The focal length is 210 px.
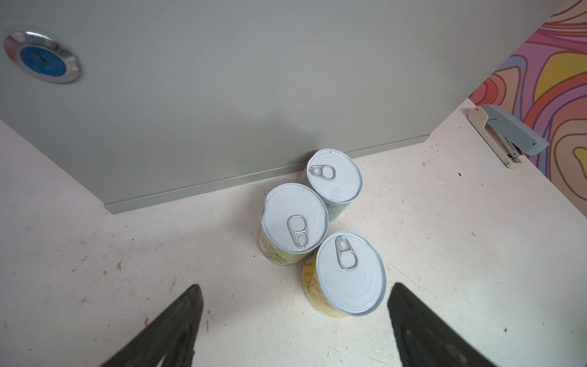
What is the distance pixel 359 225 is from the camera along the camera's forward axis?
30.3 cm

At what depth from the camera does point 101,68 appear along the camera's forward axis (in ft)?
0.412

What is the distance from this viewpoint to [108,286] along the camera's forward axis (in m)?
0.206

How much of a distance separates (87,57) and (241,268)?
0.212m

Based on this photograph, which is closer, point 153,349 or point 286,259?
point 153,349

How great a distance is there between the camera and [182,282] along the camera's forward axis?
0.221 meters

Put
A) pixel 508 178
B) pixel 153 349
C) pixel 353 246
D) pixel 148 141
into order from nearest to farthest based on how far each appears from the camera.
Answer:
pixel 153 349
pixel 148 141
pixel 353 246
pixel 508 178

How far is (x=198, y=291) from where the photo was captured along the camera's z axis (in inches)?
3.65

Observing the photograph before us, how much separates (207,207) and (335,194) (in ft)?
0.541

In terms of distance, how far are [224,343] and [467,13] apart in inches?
15.20

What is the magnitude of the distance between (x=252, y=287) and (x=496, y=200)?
0.468 meters

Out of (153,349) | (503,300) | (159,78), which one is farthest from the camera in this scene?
(503,300)

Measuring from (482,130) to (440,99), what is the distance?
28.2cm

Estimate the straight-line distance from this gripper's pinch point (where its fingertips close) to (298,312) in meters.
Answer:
0.164

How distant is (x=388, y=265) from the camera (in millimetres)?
282

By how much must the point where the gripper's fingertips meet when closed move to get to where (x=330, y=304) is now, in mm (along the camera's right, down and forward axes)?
(33, 58, 99)

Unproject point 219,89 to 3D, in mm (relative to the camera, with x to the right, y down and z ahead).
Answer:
(-61, -68, 166)

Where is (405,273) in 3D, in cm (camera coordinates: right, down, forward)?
(15.2, 12.0, 28.2)

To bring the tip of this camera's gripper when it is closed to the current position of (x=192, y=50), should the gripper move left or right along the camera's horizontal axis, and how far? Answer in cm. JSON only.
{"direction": "left", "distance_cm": 6.8}

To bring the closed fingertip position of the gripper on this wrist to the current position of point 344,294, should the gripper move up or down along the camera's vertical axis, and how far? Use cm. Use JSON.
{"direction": "down", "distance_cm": 5.1}

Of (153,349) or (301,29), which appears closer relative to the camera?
(153,349)

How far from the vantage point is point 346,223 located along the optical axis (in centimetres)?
30.0

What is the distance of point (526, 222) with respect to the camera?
0.383 m

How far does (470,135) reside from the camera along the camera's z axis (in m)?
0.484

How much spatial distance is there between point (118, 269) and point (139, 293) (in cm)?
3.4

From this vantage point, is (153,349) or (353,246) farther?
(353,246)

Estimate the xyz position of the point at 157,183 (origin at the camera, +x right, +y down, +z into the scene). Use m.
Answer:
(-0.154, 0.004, 0.229)
